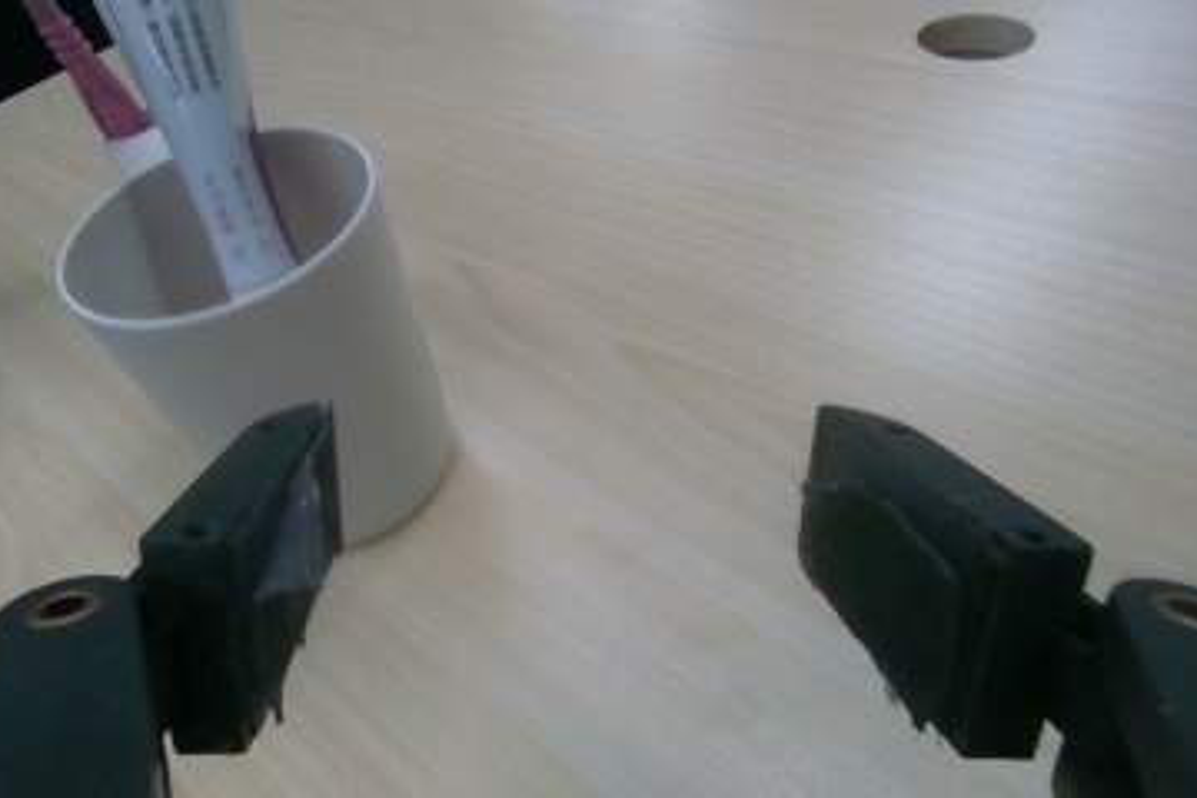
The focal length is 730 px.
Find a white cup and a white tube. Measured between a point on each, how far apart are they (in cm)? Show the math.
White cup: pixel (317, 340), depth ≈ 15.6 cm
White tube: pixel (174, 34), depth ≈ 14.5 cm
Gap in the image plane ≈ 6.7 cm
Depth gap = 15.6 - 14.5 = 1.1 cm
Total distance = √(gap in the image plane² + depth gap²) = √(6.7² + 1.1²) = 6.8 cm
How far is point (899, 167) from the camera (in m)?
0.291
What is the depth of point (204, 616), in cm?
6.7
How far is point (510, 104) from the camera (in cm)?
38.0
